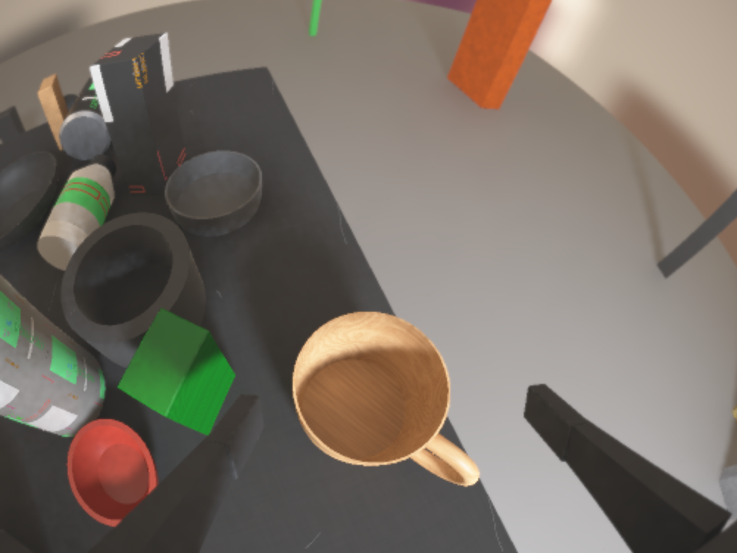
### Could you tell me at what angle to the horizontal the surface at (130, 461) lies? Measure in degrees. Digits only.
0

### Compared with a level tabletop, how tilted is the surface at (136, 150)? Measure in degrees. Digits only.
90

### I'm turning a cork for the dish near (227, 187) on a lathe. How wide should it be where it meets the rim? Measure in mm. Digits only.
82

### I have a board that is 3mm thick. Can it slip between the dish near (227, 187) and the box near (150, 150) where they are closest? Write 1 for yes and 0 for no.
1

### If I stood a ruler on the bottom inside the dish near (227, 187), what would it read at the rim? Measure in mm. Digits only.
23

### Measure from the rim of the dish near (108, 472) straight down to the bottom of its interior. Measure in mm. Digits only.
19

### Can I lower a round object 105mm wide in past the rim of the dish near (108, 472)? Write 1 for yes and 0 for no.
0

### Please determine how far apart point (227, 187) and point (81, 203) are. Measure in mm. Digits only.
136

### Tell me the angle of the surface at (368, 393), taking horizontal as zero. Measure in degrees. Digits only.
0

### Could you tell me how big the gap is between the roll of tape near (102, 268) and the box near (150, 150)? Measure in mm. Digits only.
66

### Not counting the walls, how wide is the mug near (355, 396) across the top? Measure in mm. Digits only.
74

